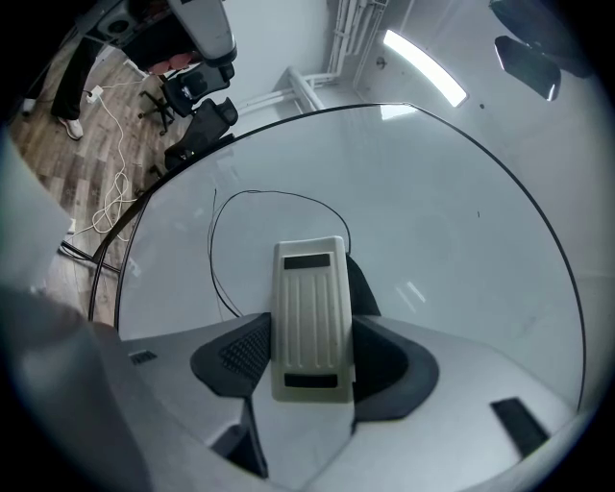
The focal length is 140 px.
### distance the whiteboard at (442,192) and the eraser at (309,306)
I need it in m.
0.200 meters

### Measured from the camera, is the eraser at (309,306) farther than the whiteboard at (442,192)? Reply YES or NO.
NO

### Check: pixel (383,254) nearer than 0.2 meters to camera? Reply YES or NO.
YES

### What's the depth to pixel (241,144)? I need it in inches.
10.8 inches

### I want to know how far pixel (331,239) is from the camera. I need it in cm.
10.1 centimeters

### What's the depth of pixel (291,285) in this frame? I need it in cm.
9.3 centimeters

